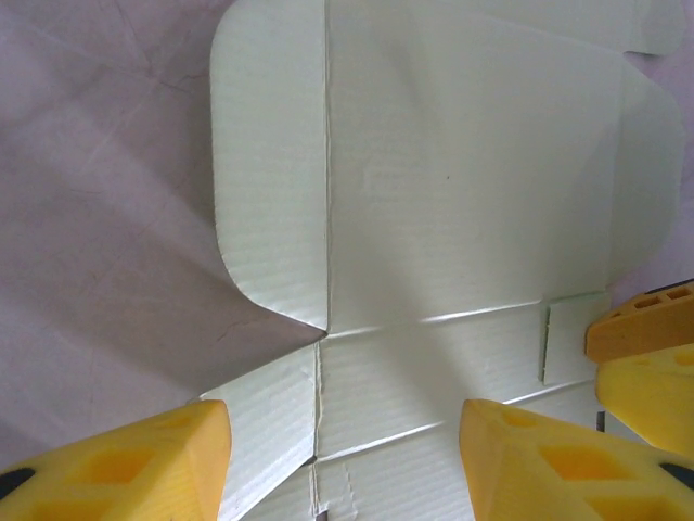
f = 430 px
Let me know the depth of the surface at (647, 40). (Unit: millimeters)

184 millimeters

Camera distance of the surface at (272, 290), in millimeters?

118 millimeters

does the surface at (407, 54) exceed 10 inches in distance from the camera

no

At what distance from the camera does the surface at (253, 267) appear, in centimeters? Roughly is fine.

11 centimeters

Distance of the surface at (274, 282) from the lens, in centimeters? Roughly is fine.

12 centimeters

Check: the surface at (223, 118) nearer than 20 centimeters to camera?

yes

